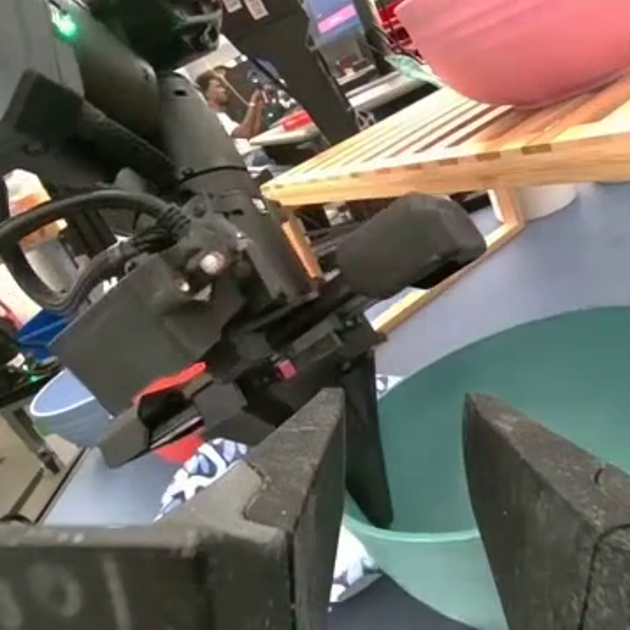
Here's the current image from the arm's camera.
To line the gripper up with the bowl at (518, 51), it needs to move 7 cm to the right.
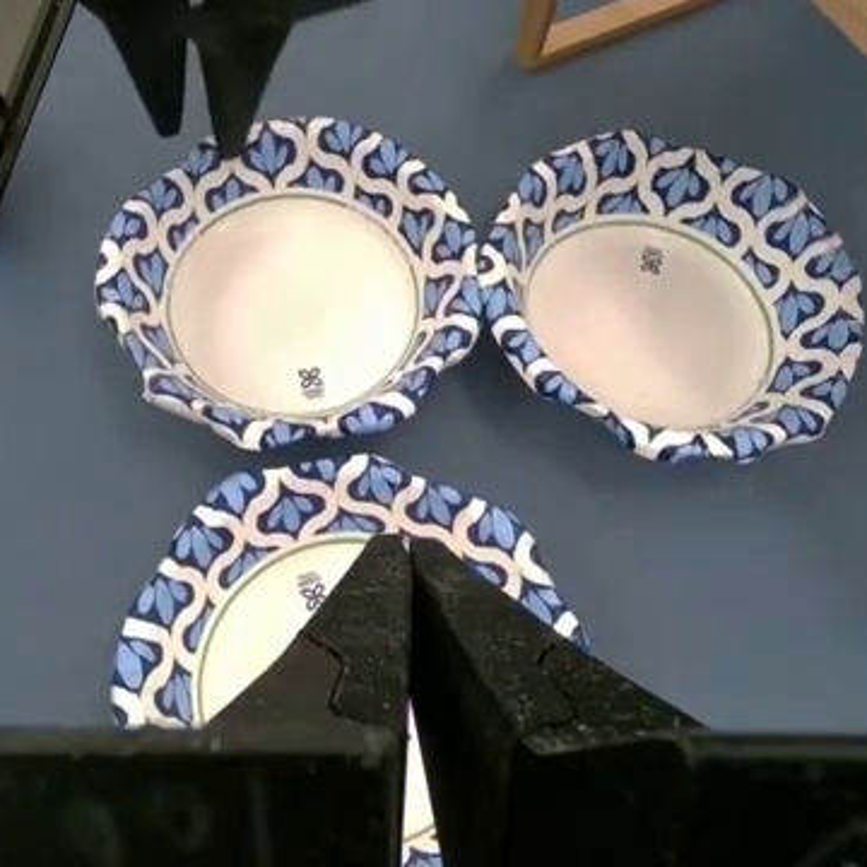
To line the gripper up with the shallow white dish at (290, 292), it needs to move 3 cm to the left.
